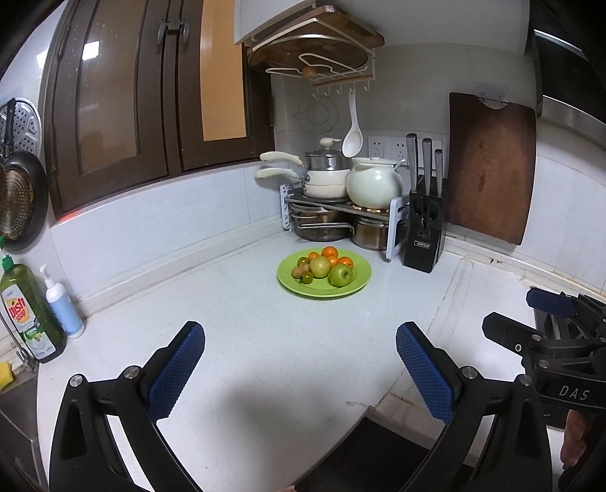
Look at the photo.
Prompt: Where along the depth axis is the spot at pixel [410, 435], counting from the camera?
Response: 21.0 centimetres.

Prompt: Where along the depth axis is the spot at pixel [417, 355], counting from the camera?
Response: 8.5 centimetres.

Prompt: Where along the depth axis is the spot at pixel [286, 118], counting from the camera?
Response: 71.5 centimetres.

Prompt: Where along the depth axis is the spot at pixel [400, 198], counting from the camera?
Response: 53.9 centimetres.

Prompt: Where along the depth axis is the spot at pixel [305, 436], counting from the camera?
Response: 22.3 centimetres.

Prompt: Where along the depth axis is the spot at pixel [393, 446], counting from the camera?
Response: 21.1 centimetres.

